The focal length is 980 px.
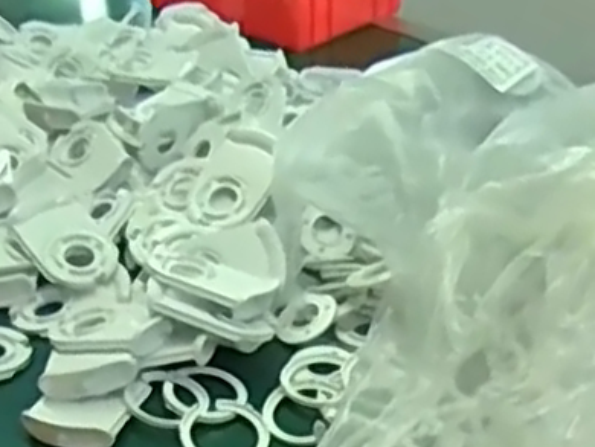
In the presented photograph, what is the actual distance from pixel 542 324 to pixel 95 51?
64.5 cm

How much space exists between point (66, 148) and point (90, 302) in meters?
0.211

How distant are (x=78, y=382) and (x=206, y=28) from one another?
52.7 cm

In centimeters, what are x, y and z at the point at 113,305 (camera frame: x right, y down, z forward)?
(-12.7, 5.7, 67.0)

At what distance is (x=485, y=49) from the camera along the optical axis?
0.749 metres

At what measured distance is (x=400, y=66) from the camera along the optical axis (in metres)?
0.718

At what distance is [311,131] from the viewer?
70.8 cm

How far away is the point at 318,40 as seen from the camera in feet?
3.852

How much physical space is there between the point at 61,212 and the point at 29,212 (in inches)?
0.92

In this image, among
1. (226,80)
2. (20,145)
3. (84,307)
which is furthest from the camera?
(226,80)

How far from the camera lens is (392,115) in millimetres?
690

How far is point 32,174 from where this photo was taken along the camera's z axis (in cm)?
78.3

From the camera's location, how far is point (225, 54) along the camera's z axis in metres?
1.016

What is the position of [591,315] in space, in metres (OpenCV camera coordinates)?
(0.145, 0.046, 0.488)

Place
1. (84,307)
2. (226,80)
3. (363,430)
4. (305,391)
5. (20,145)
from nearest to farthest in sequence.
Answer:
(363,430), (305,391), (84,307), (20,145), (226,80)

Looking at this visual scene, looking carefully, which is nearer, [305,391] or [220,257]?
[305,391]

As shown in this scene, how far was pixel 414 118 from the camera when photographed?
2.246 ft

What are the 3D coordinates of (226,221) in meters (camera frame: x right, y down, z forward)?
(-0.051, -0.001, 0.705)

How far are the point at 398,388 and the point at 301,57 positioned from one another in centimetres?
74.1

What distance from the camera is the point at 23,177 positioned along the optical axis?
2.545 feet

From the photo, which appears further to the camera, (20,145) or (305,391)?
(20,145)

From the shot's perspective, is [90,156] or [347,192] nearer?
[347,192]

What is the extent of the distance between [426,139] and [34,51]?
49.6 centimetres
